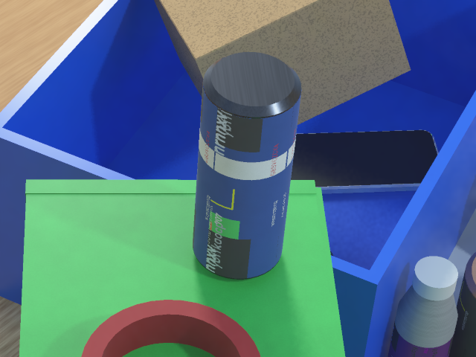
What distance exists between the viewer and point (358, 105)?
1.44m

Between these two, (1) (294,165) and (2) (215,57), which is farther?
(1) (294,165)

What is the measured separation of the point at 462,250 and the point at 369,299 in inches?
10.72

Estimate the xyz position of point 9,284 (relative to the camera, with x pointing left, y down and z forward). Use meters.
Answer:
(0.175, 0.081, 1.236)

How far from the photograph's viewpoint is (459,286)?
1.29m

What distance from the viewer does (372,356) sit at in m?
1.13

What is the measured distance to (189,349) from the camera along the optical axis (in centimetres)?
90.1

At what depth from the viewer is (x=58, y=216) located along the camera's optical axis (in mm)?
969

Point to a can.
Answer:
(245, 163)

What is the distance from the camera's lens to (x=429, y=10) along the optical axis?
1.40 m

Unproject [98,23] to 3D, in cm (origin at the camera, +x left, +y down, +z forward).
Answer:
(10.6, -11.8, 123.3)

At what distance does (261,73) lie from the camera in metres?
0.87

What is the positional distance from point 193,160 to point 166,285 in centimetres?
44.4

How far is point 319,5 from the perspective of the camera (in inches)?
46.37

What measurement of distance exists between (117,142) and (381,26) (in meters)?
0.27

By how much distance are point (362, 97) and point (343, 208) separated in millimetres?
145

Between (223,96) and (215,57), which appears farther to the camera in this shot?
(215,57)

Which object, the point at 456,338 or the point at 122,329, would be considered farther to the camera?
the point at 456,338
